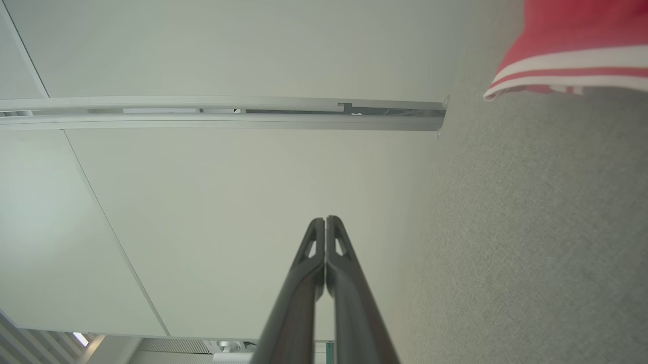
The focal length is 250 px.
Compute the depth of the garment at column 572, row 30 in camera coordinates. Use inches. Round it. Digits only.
4
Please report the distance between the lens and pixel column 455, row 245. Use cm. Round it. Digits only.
29
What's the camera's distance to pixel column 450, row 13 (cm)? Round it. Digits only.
52
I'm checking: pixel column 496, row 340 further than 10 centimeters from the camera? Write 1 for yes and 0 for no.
1
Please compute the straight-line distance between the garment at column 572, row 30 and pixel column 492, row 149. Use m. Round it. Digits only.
0.14
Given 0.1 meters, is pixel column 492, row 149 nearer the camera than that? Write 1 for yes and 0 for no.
0
